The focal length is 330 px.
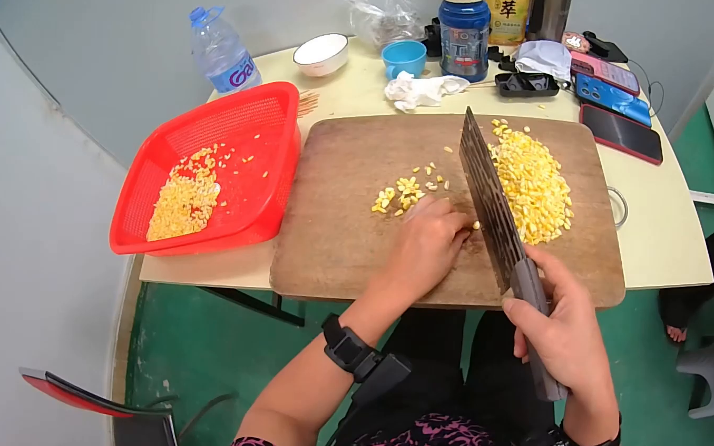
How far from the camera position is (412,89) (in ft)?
1.671

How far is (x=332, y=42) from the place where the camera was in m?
0.579

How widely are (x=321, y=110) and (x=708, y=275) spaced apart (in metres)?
0.722

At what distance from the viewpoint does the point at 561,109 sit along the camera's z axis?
456 mm

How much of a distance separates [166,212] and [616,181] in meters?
0.760

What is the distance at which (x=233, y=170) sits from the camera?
1.789 ft

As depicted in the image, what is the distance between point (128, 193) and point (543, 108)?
0.766 m

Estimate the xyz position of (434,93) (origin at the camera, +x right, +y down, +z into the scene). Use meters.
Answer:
(0.121, -0.220, 0.504)

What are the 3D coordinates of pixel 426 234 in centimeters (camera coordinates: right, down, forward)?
(6.7, 1.1, 31.0)

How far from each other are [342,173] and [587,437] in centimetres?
42.7

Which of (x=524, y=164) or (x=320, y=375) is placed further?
(x=524, y=164)

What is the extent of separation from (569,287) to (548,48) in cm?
52.7

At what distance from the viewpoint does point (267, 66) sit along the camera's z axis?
729mm

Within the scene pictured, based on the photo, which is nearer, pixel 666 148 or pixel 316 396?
pixel 316 396

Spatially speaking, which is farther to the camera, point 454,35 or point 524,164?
point 454,35

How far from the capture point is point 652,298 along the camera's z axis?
2.752 ft

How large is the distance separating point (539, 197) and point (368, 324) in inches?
9.78

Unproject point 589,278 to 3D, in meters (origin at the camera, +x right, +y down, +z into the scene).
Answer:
(0.267, 0.061, 0.302)

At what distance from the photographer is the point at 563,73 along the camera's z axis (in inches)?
18.51

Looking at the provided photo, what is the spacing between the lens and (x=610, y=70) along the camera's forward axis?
0.461 meters

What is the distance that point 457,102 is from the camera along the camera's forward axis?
51.0 centimetres
